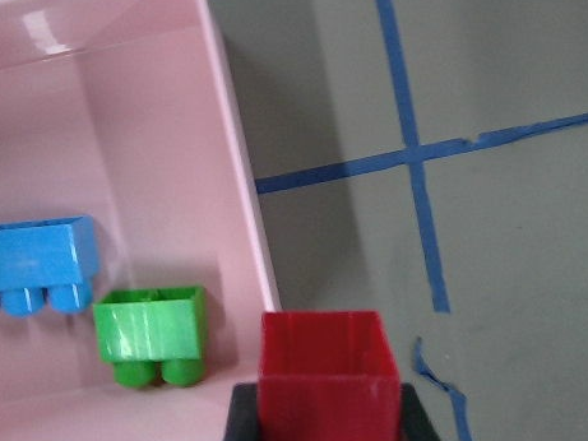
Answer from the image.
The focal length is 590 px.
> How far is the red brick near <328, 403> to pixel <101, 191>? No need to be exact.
Straight line: 292mm.
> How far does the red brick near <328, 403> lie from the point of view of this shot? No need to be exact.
Somewhere near 131mm.
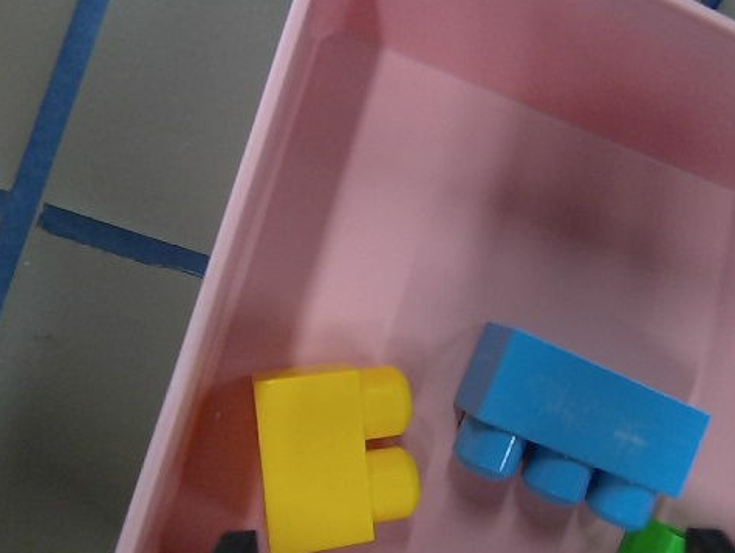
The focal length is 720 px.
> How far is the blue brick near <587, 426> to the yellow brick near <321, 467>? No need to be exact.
Straight line: 105mm.
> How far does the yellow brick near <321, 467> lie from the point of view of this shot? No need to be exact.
Somewhere near 259mm.
